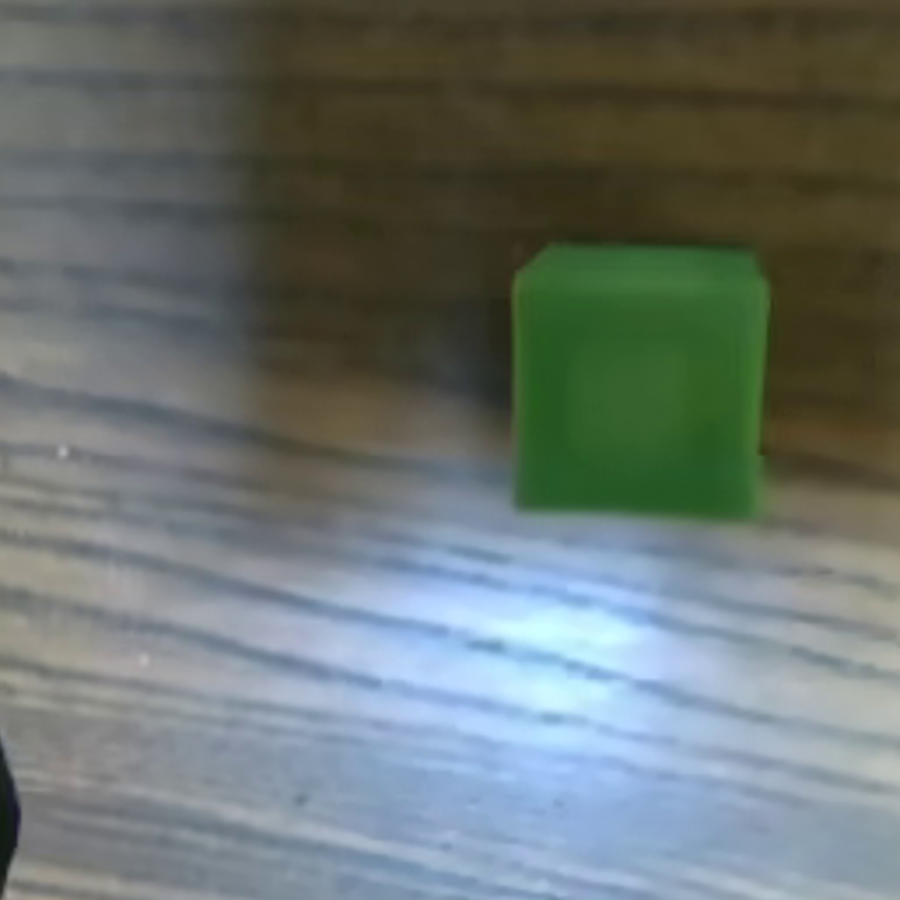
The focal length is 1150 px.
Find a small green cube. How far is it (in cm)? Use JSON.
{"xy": [642, 383], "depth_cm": 11.9}
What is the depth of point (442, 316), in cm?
14.5
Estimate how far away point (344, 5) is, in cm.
13.8
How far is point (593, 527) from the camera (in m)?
0.15
